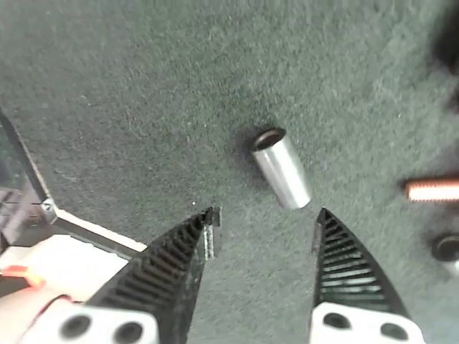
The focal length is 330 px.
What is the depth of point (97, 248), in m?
0.195
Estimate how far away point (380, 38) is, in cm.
13.5
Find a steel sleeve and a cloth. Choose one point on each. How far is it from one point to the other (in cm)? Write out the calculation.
Steel sleeve: at (281, 170), depth ≈ 15.3 cm
Cloth: at (143, 86), depth ≈ 14.9 cm
Offset across the image ≈ 7.4 cm
Depth offset = 15.3 - 14.9 = 0.4 cm
Distance = √(offset across the image² + depth offset²) = √(7.4² + 0.4²) = 7.4 cm
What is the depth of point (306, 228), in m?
0.183
